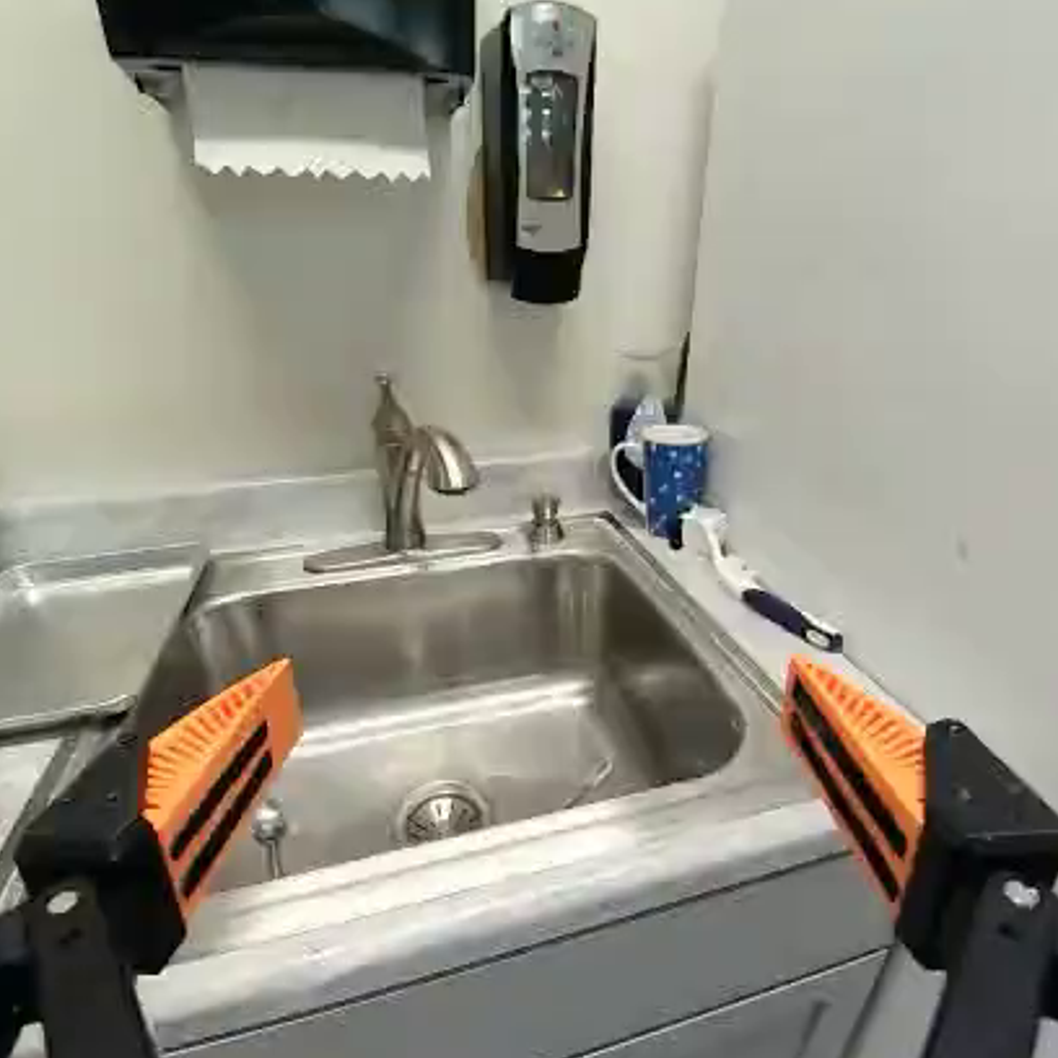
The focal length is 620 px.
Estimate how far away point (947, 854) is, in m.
0.11
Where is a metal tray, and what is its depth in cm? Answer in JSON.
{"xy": [58, 639], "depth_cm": 66.1}
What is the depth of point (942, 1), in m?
0.45
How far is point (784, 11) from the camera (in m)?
0.61
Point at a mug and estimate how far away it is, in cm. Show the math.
Pixel: (675, 444)
Edges: (640, 434), (694, 501)
Apparent span = sqrt((694 - 640)^2 + (501 - 434)^2) = 86 px
Real span: about 11.5 cm
Distance from the camera = focal length * real span / apparent span = 620 * 11.5 / 86 = 82.9 cm
